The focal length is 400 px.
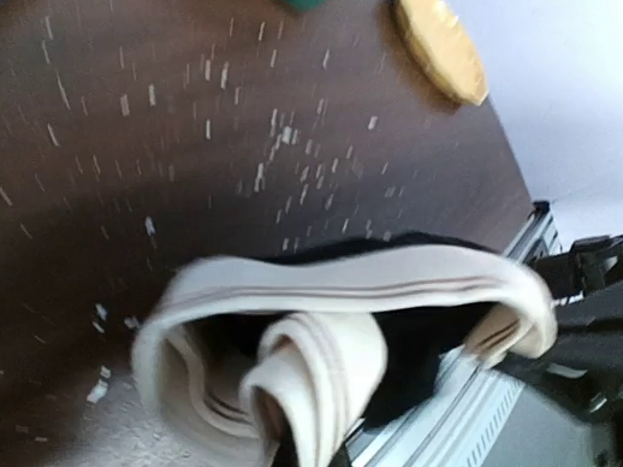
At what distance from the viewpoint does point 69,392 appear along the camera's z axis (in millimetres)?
149

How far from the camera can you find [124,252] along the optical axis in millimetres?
185

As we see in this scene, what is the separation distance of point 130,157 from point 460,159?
0.371m

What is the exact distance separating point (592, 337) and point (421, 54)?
1.321 ft

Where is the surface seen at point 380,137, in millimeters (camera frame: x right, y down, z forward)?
(61, -85, 350)

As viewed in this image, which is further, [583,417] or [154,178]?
[154,178]

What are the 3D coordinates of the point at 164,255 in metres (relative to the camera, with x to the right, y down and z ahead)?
(-0.076, 0.011, 0.198)

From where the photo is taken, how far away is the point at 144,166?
20.3 centimetres

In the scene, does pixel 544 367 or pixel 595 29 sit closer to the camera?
pixel 544 367

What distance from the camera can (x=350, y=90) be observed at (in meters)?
0.339

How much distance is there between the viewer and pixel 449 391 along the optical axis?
0.326 meters

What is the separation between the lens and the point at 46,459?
0.435ft

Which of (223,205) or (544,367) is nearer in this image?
(544,367)

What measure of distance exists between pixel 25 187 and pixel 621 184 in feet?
2.609

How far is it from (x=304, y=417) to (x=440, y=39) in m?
0.557

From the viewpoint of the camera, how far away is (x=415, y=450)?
281mm

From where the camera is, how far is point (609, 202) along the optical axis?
23.28 inches
